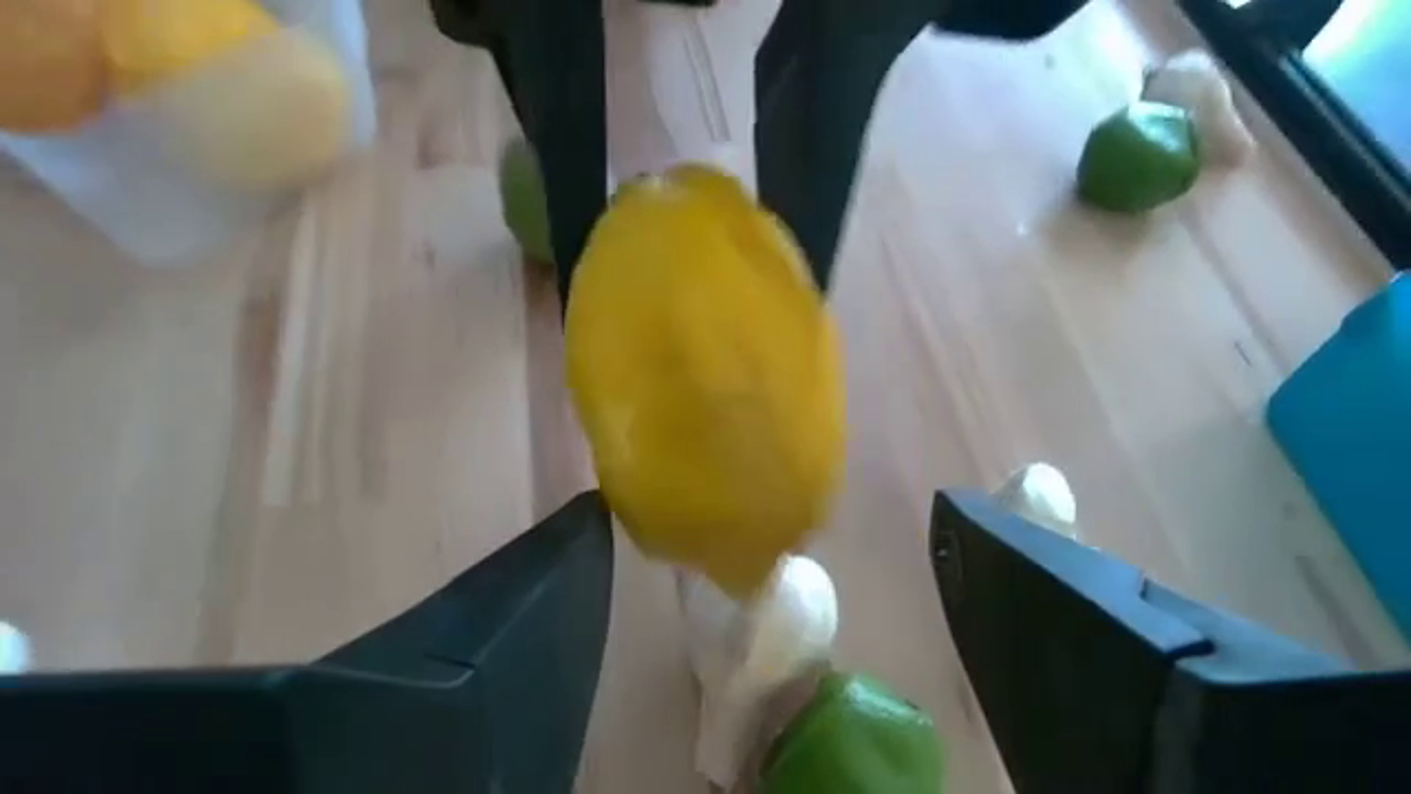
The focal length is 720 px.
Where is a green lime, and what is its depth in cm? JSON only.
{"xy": [1138, 166], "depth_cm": 31.7}
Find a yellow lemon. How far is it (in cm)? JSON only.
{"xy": [697, 323], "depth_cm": 10.3}
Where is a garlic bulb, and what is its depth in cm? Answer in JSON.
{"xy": [1187, 84], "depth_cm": 34.4}
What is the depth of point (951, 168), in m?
0.34
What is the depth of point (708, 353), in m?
0.10
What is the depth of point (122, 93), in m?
0.25
